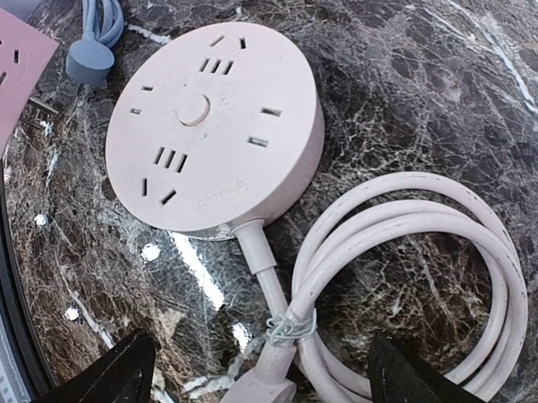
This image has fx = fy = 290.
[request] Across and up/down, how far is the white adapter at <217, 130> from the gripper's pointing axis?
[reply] left 0.7 in / up 2.6 in
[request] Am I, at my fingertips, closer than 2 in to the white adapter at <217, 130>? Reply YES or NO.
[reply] NO
